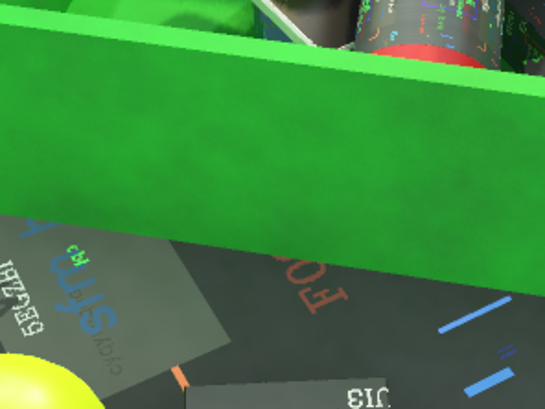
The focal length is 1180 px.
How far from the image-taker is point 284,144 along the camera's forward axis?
1.622 ft

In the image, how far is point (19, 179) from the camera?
548mm

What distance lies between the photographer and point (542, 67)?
0.557 meters

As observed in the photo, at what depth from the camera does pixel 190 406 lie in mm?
466

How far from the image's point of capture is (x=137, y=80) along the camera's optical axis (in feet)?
1.591

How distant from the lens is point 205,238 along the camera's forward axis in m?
0.552

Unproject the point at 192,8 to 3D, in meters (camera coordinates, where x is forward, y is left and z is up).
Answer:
(0.669, 0.045, 0.111)

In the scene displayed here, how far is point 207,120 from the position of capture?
494mm

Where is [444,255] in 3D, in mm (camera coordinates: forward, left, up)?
(525, -77, -23)

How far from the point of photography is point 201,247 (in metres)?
0.554

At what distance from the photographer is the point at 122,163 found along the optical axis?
525 millimetres
